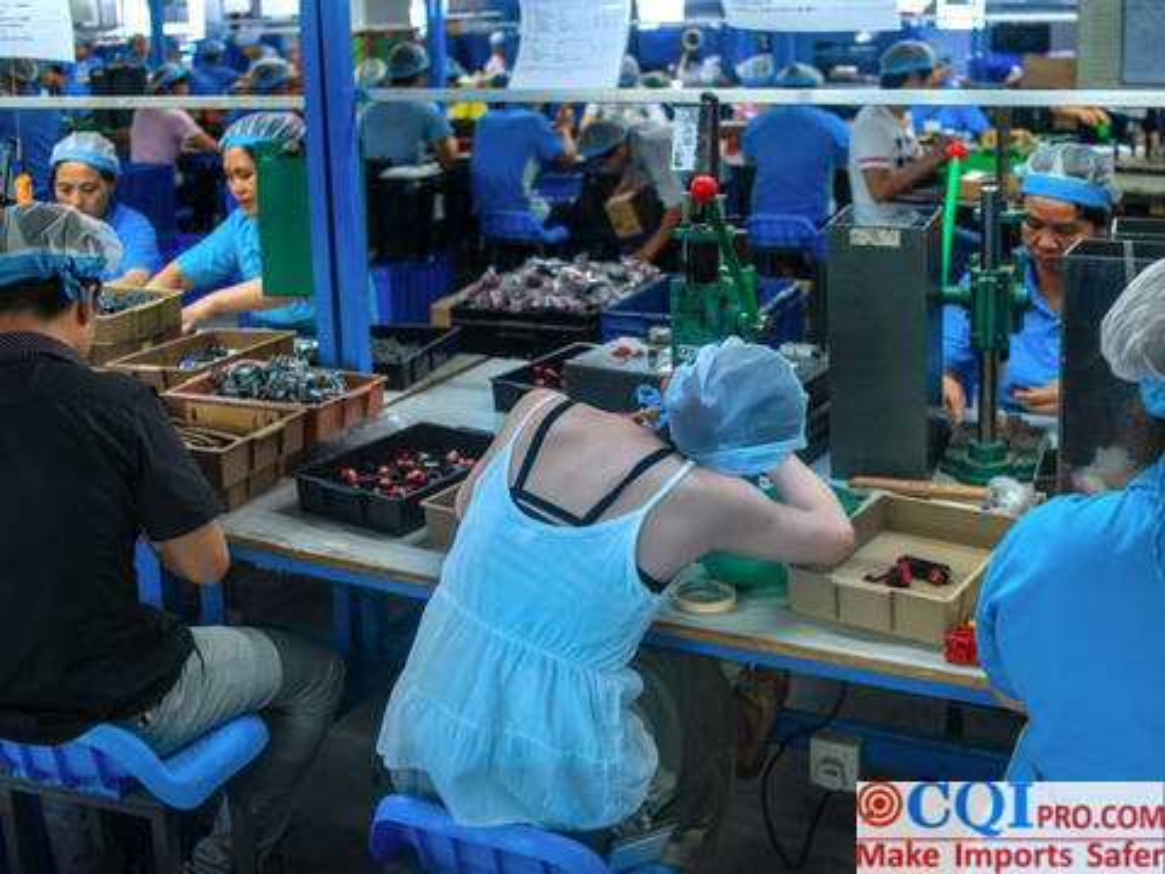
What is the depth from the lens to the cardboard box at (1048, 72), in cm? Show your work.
Edge pixels: (1020, 73), (1076, 73)
Real size across the line of sight ≈ 32.6 cm
Size in the image = 1076 - 1020 = 56 px
Focal length ≈ 1340 px
Depth = focal length · real size / size in the image = 1340 · 32.6 / 56 = 780.1 cm
